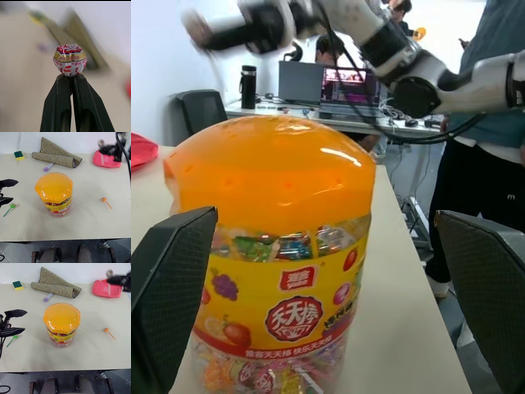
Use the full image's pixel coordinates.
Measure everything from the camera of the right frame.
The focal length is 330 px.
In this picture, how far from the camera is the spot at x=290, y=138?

roughly 16.9cm

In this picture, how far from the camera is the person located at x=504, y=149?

roughly 93.3cm

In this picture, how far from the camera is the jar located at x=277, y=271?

roughly 16.1cm

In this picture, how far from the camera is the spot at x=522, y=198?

roughly 97.4cm

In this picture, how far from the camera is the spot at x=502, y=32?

roughly 86.7cm

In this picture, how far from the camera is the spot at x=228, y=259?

roughly 15.8cm

